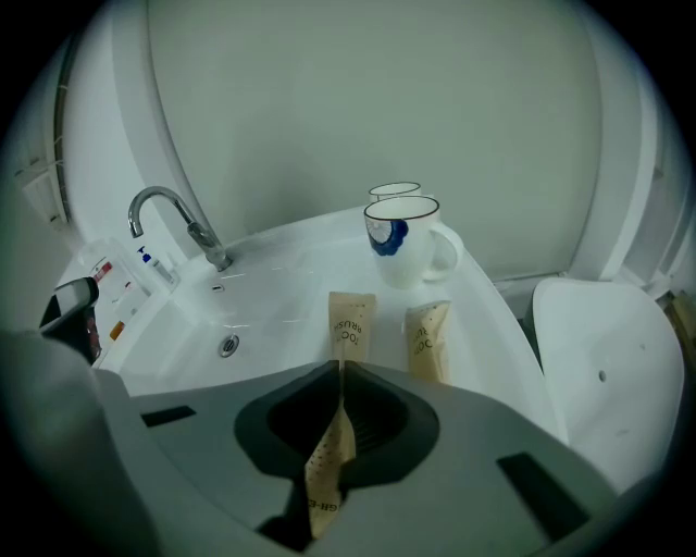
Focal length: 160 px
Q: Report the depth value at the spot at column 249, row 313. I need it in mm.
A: 364 mm
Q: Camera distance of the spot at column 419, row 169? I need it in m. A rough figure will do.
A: 0.34 m
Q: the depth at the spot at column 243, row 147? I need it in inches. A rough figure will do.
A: 14 in
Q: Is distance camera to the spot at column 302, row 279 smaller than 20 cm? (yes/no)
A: No
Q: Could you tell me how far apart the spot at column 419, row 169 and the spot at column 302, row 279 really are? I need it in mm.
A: 383 mm
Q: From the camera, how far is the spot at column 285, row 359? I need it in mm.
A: 287 mm
